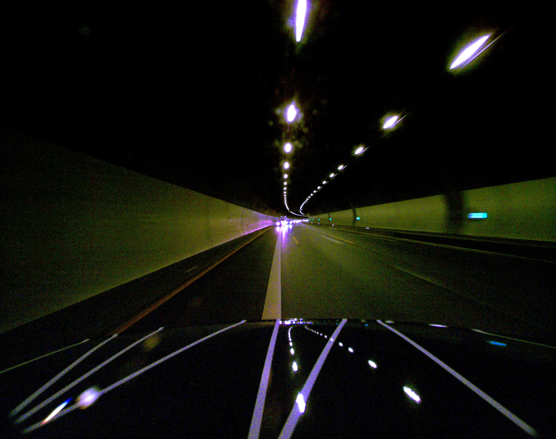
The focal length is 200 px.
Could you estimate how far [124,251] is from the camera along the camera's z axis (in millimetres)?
5262

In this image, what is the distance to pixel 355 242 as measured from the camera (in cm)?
1377

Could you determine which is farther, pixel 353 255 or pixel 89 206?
pixel 353 255

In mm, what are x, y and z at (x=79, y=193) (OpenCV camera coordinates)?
(-4160, -587, 4072)

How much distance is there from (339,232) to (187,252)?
1938 centimetres

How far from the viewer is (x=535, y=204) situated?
9622 millimetres

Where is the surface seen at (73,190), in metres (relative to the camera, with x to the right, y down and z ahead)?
(-4.16, -0.63, 3.95)

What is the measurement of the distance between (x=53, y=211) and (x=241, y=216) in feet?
55.8

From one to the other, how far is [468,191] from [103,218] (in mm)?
18542

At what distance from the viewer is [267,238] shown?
1782 cm

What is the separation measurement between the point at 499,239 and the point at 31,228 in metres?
18.4

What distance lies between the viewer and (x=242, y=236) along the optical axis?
19791 mm

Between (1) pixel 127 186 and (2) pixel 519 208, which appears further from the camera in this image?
(2) pixel 519 208

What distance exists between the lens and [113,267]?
483 cm

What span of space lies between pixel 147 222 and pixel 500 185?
17217mm

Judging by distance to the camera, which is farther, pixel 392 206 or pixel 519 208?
pixel 392 206

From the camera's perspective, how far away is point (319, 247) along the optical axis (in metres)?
11.7

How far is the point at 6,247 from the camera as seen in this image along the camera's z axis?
3.03 meters

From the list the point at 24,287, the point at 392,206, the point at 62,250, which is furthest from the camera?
the point at 392,206

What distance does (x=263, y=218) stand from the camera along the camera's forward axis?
42.1 metres

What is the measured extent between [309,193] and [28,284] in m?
44.4

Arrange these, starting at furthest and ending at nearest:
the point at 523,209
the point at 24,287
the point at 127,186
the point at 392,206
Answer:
the point at 392,206 → the point at 523,209 → the point at 127,186 → the point at 24,287

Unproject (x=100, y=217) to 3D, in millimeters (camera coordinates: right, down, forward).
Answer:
(-4218, -108, 4611)
